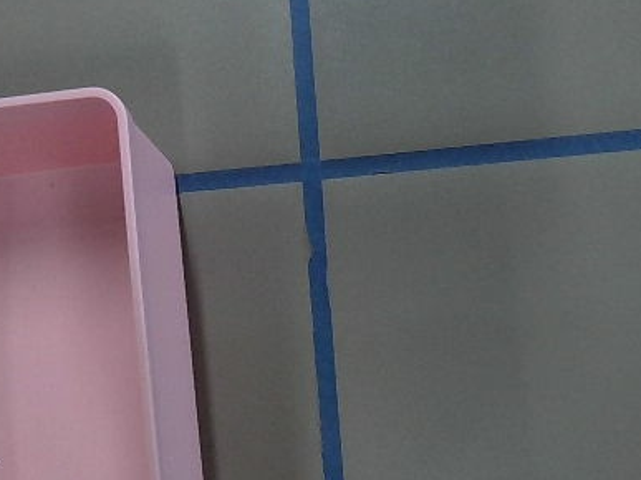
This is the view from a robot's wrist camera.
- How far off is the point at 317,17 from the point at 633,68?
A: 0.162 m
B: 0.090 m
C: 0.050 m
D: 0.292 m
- A: 0.162 m
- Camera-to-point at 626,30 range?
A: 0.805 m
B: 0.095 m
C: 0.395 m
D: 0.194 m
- C: 0.395 m
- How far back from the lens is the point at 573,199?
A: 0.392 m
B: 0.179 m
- A: 0.392 m
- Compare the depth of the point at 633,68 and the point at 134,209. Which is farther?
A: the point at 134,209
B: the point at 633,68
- B: the point at 633,68
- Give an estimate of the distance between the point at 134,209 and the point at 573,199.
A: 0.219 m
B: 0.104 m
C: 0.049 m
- A: 0.219 m
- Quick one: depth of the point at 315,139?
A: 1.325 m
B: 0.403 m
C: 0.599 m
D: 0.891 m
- B: 0.403 m
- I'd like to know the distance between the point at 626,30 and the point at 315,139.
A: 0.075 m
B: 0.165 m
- B: 0.165 m
